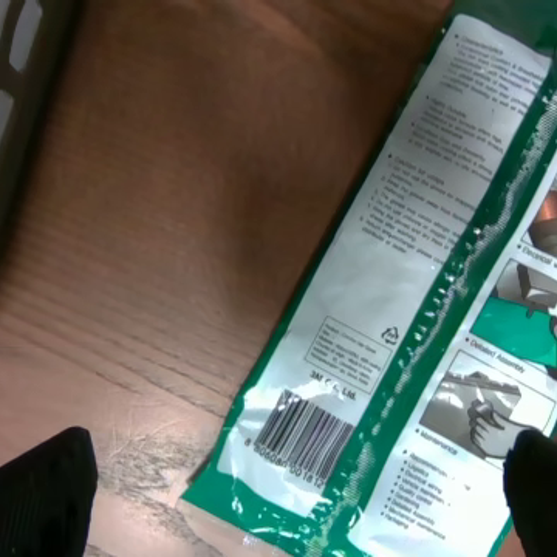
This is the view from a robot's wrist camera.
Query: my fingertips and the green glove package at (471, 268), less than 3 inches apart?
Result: no
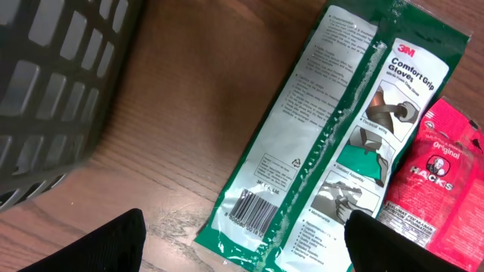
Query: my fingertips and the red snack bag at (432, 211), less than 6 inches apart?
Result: no
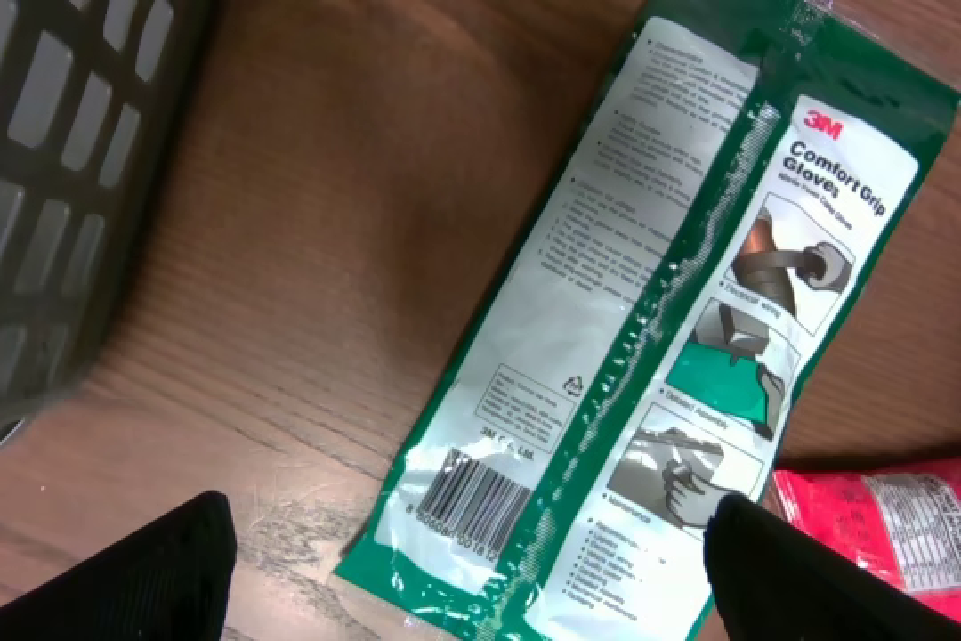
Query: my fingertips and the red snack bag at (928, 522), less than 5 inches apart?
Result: no
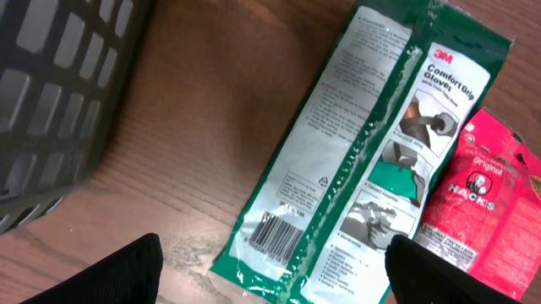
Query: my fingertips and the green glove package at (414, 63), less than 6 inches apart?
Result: no
